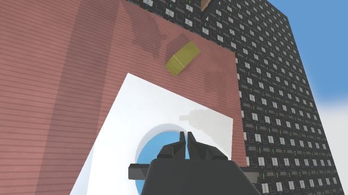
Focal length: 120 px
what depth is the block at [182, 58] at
~37 centimeters
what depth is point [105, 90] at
~32 centimeters
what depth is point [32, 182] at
~22 centimeters
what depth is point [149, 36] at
~42 centimeters
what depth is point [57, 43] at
~30 centimeters
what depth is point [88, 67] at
~31 centimeters
